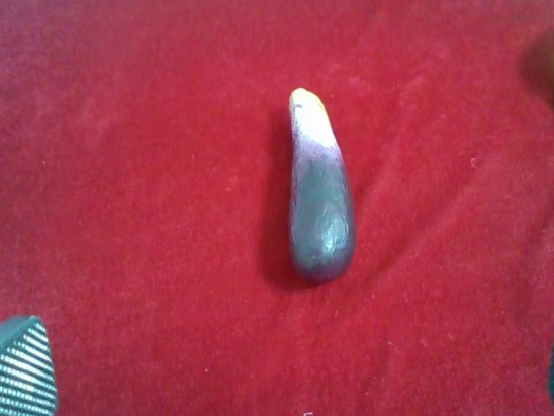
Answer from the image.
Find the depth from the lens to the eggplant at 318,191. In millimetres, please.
approx. 388 millimetres
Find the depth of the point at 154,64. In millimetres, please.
approx. 516 millimetres
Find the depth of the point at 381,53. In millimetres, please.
approx. 517 millimetres
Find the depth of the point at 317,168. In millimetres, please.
approx. 401 millimetres
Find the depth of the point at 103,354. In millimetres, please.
approx. 375 millimetres
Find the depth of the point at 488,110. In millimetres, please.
approx. 477 millimetres
